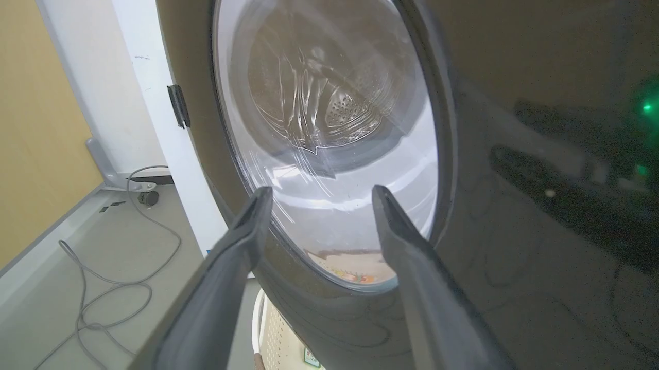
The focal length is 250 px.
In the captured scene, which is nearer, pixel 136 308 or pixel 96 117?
pixel 136 308

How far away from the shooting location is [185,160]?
438 mm

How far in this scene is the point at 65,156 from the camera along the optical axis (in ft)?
2.55

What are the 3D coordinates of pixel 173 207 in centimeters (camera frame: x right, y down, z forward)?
(-56.3, 11.4, 92.5)

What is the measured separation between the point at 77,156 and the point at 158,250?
44.9cm

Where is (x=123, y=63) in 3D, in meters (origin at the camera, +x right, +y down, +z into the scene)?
(-0.659, -0.368, 0.796)

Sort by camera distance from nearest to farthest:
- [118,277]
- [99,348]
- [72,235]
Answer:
[99,348], [118,277], [72,235]

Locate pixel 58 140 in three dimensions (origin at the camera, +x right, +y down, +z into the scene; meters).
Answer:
(-0.840, -0.115, 0.755)

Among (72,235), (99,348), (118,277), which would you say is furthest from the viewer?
(72,235)

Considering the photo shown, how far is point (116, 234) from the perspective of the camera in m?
0.81

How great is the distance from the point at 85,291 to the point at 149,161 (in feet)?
1.69

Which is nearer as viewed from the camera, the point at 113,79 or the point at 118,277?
the point at 118,277

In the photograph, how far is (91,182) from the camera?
879 mm

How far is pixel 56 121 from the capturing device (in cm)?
75.0

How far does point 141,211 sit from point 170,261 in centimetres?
32.5

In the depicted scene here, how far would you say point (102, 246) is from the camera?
0.77 metres

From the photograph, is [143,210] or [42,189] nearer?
[42,189]

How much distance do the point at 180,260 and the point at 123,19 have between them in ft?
2.01

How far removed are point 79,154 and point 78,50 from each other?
339mm

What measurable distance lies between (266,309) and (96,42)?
0.95m

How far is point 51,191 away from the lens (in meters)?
0.73

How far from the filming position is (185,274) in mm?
673

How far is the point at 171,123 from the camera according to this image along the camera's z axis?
1.317ft
